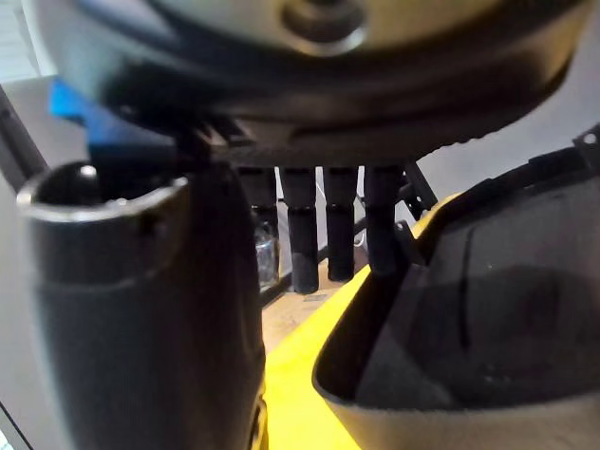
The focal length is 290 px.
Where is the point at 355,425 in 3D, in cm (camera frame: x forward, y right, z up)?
(11.1, 2.2, -8.0)

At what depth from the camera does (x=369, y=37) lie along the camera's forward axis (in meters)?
0.045

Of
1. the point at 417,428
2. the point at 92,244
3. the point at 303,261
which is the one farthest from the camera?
the point at 303,261

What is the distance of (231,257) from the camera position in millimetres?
58

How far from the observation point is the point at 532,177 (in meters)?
0.306

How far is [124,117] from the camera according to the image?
0.169ft

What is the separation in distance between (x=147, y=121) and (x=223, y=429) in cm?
6.2

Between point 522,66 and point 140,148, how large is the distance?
0.220 ft

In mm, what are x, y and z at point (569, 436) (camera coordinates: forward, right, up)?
(69, 71, -56)

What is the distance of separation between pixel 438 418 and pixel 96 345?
9.6cm

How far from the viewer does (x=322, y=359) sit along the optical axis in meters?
0.160

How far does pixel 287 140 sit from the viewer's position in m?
0.063

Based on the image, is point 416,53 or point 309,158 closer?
point 416,53

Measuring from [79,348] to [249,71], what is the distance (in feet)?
0.164

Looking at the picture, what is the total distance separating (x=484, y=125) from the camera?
0.199 ft

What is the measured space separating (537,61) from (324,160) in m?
0.046

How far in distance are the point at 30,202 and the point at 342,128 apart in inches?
2.11

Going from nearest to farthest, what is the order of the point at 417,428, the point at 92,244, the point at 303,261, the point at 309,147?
the point at 92,244 < the point at 309,147 < the point at 417,428 < the point at 303,261

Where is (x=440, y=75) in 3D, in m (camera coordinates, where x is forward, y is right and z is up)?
(0.050, 0.025, 0.026)

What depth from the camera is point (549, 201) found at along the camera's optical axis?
0.829 ft

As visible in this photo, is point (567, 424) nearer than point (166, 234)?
No

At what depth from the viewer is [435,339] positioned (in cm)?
18.4

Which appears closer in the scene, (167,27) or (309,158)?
(167,27)
